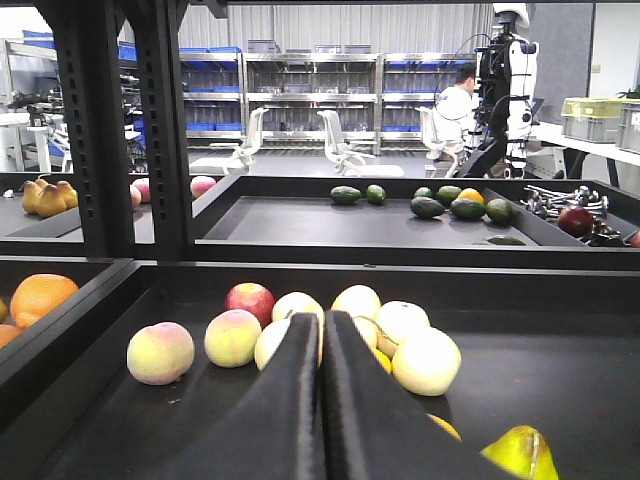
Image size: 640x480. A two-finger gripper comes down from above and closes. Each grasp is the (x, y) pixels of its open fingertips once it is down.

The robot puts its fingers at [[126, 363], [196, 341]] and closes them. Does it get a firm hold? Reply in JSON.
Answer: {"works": true}

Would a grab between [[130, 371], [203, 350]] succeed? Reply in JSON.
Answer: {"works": false, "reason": "slips"}

